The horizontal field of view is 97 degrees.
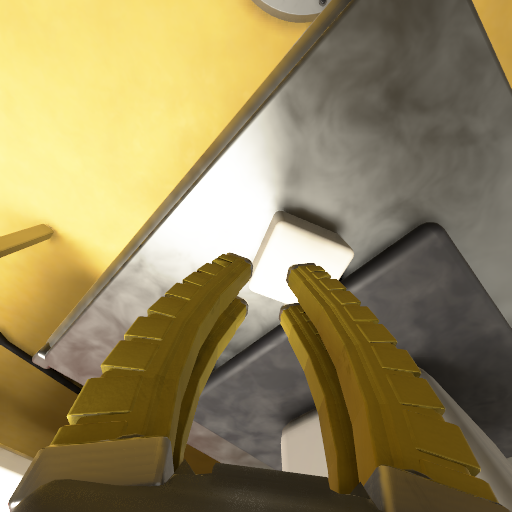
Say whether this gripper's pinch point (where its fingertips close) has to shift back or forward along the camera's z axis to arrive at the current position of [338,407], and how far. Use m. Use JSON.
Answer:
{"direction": "back", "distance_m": 0.054}

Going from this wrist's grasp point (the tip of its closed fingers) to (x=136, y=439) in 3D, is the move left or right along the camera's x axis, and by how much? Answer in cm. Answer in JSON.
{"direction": "left", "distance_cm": 3.2}

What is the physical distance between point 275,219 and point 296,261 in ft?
0.167

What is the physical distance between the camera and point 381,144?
24.0 centimetres

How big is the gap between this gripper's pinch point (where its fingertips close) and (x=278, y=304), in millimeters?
194

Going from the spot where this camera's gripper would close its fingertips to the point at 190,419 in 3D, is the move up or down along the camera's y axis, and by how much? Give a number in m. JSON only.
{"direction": "down", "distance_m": 0.040}

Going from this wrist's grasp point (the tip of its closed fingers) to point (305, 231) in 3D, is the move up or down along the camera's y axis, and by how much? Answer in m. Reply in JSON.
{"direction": "up", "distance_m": 0.048}

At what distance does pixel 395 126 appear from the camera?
0.233 meters

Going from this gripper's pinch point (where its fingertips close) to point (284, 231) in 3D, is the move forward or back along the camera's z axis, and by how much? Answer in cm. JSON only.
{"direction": "forward", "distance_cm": 7.7}

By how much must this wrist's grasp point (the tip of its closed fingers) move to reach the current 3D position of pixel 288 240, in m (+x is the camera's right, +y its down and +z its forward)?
(0.026, -0.039, 0.081)

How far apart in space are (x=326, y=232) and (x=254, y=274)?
3.73 inches

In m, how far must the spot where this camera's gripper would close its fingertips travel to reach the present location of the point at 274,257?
0.092

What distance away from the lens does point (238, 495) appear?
0.042m

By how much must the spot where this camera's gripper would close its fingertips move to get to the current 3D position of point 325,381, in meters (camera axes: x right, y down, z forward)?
(0.025, 0.033, -0.044)

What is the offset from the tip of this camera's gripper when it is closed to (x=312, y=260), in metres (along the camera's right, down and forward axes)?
(0.052, -0.019, 0.089)

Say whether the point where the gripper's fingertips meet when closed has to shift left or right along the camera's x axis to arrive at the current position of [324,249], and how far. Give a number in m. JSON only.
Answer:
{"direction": "right", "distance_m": 0.063}

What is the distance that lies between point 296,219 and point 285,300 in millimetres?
93

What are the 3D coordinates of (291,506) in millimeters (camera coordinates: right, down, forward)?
(7, 46, 41)

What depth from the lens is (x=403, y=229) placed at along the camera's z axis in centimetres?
27.7

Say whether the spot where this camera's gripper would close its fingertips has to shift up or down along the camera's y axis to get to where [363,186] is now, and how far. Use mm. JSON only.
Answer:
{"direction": "up", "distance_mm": 104}
